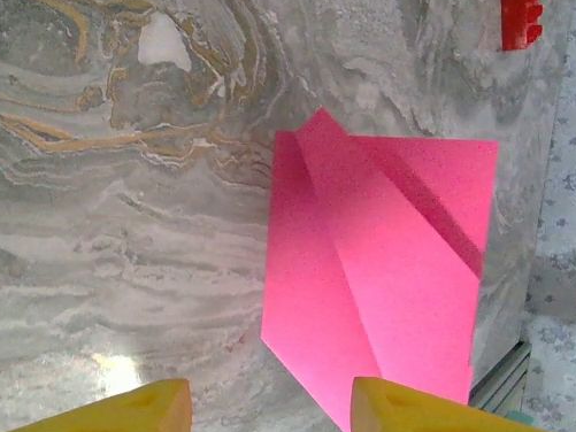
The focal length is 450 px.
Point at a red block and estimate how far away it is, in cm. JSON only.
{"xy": [523, 5], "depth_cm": 36.5}
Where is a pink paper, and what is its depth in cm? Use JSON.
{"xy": [385, 268], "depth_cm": 18.4}
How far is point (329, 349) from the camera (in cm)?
20.5
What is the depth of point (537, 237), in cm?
66.5
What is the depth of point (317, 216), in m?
0.19
